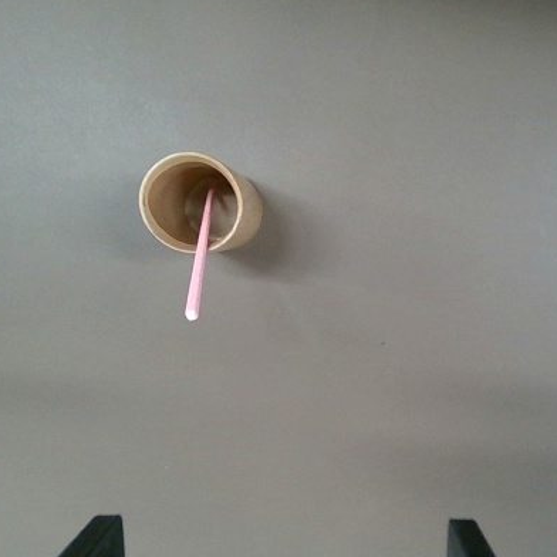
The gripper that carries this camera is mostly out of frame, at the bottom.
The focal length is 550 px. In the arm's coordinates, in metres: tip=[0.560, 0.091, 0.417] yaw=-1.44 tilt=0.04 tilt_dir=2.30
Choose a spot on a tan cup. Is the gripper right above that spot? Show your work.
Tan cup: pixel (176, 181)
Going straight down, the gripper lands at: (326, 334)
Error right in the image ≈ -0.128 m
Error up in the image ≈ 0.148 m
Image right, in the arm's axes = (cos(yaw), sin(yaw)) = (cos(-1.44), sin(-1.44)) = (0.130, -0.991)
Image up, in the arm's axes = (-sin(yaw), cos(yaw)) = (0.991, 0.130)
Move = error right * image right + error up * image up = -0.128 * (0.130, -0.991) + 0.148 * (0.991, 0.130) = (0.130, 0.146) m
New position = tip + move = (0.560, 0.091) + (0.130, 0.146) = (0.690, 0.237) m
Distance to move = sqrt(0.130^2 + 0.146^2) = 0.195 m
Lined up (within 0.02 m)? 0.195 >= 0.02, so no
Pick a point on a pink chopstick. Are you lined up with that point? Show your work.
Pink chopstick: pixel (192, 307)
Going straight down, the gripper lands at: (326, 334)
Error right in the image ≈ -0.094 m
Error up in the image ≈ 0.045 m
Image right, in the arm's axes = (cos(yaw), sin(yaw)) = (cos(-1.44), sin(-1.44)) = (0.130, -0.991)
Image up, in the arm's axes = (-sin(yaw), cos(yaw)) = (0.991, 0.130)
Move = error right * image right + error up * image up = -0.094 * (0.130, -0.991) + 0.045 * (0.991, 0.130) = (0.032, 0.099) m
New position = tip + move = (0.560, 0.091) + (0.032, 0.099) = (0.592, 0.190) m
Distance to move = sqrt(0.032^2 + 0.099^2) = 0.104 m
Lined up (within 0.02 m)? 0.104 >= 0.02, so no
